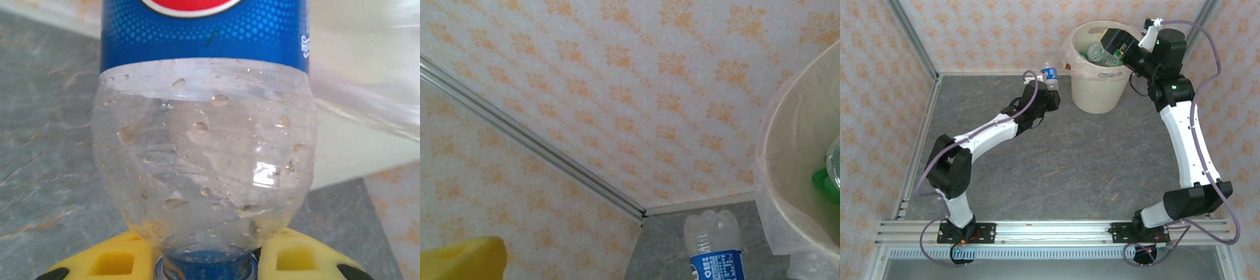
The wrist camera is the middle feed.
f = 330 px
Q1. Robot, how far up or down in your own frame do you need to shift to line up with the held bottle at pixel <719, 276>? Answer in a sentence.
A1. The vertical component of the held bottle at pixel <719, 276>'s offset from the gripper axis, in the wrist image, is 8.1 inches down.

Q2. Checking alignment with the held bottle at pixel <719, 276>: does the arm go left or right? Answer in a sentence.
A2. Relative to the end effector, the held bottle at pixel <719, 276> falls on the right.

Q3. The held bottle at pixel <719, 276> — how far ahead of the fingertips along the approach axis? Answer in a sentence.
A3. The forward distance from the fingertips along the tool axis to the held bottle at pixel <719, 276> is 6.5 inches.

